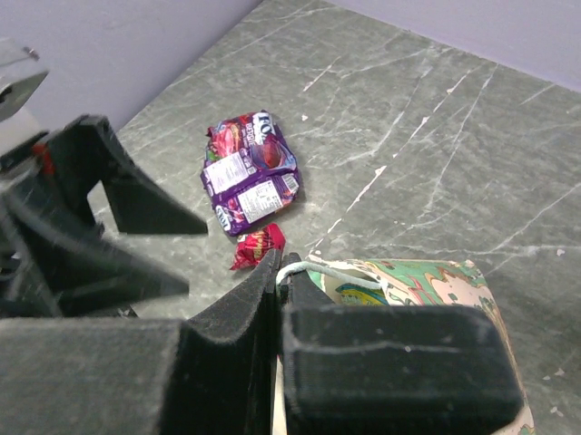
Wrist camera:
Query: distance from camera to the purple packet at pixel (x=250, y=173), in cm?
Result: It's roughly 56.9 cm from the lens.
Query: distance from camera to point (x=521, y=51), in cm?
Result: It's roughly 56.5 cm from the lens.
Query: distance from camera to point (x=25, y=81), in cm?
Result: It's roughly 19.3 cm from the lens.
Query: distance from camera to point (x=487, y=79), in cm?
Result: It's roughly 59.1 cm from the lens.
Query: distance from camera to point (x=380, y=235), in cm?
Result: It's roughly 51.8 cm from the lens.
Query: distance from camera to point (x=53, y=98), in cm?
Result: It's roughly 64.9 cm from the lens.
